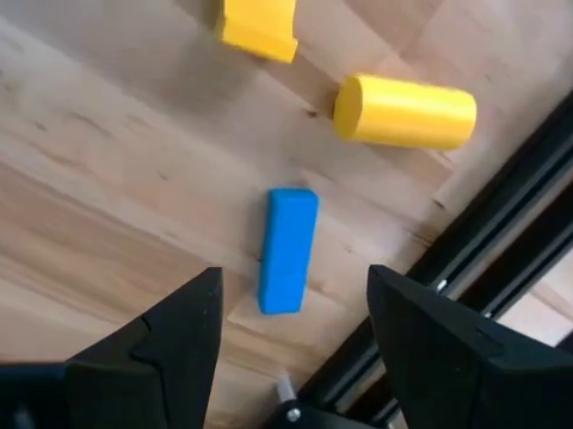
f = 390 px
(1) In image coordinates where y increases downward, which object has the smaller y value: the blue bar or the yellow cylinder at (x=406, y=112)? Return JSON.
Solution: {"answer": "the yellow cylinder"}
(2) If this photo were mirrored top-to-bottom, would the blue bar appear on the right or left of the yellow cylinder at (x=406, y=112)? Return JSON.
Solution: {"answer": "left"}
(3) If the blue bar had been mistakenly moved to exactly where the yellow cylinder at (x=406, y=112) is, which way would it need to go back in the image, right or left? Return JSON.
Solution: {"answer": "left"}
(4) In a coordinate system for this image where y increases upward, would the yellow cylinder at (x=406, y=112) get a lower y value than the blue bar? Return JSON.
Solution: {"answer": "no"}
